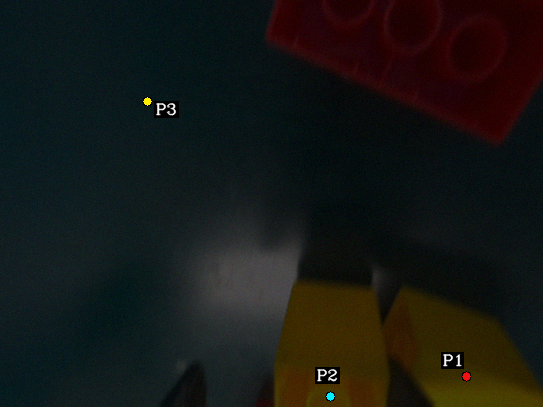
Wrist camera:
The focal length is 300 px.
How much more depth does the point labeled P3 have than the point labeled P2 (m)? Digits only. 0.026
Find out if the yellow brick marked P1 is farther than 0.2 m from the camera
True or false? false
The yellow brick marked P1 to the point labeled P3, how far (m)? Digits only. 0.133
